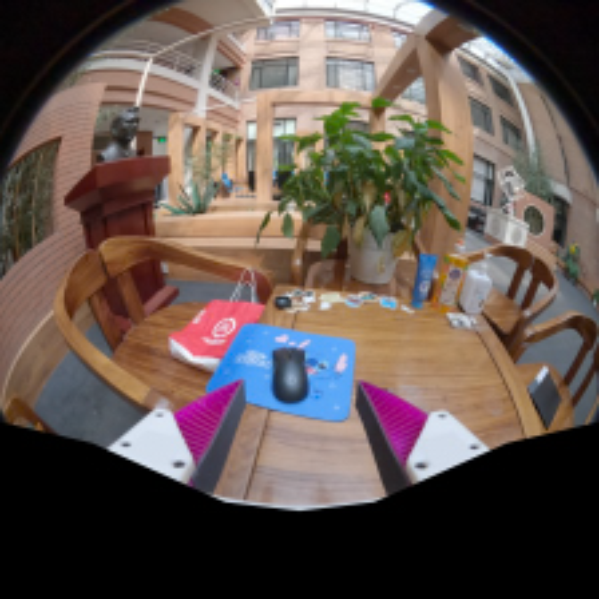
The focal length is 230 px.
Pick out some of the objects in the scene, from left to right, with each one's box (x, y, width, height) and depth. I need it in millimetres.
red paper bag: [168, 300, 97, 72]; 702 mm
blue mouse pad: [206, 324, 150, 99]; 446 mm
black computer mouse: [273, 348, 35, 56]; 359 mm
green potted plant: [278, 102, 187, 181]; 862 mm
wooden chair: [291, 222, 134, 64]; 943 mm
small sticker: [380, 297, 18, 13]; 644 mm
blue canister: [412, 254, 24, 54]; 571 mm
white bottle: [460, 259, 32, 57]; 547 mm

